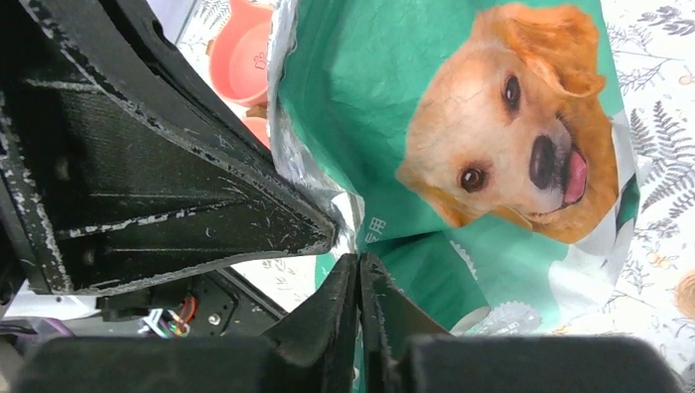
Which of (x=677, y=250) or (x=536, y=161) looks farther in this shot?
(x=677, y=250)

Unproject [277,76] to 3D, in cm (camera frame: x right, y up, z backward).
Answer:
(-2.0, 3.5, -12.7)

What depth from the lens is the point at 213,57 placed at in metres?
0.57

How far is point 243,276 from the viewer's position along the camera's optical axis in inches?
21.95

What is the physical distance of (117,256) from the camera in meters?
0.13

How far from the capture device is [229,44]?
0.58 metres

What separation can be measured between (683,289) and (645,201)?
0.259ft

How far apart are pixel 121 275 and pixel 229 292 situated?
17.59 inches

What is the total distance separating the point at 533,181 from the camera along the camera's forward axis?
171 millimetres

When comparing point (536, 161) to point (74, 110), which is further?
point (536, 161)

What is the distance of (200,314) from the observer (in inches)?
22.54

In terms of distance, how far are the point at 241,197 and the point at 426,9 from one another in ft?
0.28

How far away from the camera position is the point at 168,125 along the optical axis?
4.10 inches

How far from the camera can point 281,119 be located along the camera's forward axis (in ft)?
0.43

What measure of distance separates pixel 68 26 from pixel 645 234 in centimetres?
42.8

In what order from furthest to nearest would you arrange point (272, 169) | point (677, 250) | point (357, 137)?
point (677, 250) > point (357, 137) > point (272, 169)

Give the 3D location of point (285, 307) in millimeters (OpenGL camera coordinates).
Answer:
(-75, -135, -522)

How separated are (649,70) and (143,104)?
442 millimetres

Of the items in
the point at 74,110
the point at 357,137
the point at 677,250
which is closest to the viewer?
the point at 74,110

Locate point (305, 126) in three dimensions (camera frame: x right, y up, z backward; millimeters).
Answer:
(-13, 21, -134)

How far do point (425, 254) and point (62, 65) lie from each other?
140 mm

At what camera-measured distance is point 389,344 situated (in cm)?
7.2

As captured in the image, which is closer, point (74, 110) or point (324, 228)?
point (74, 110)
